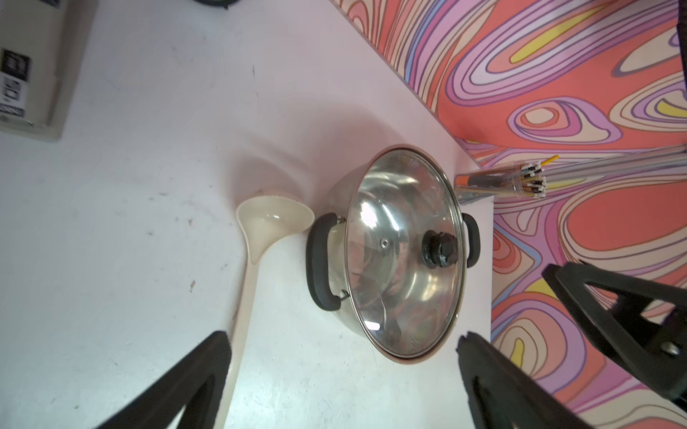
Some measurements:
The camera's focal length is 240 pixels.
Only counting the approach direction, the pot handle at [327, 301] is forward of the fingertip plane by nine centimetres.
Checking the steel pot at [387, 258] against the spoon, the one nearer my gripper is the spoon.
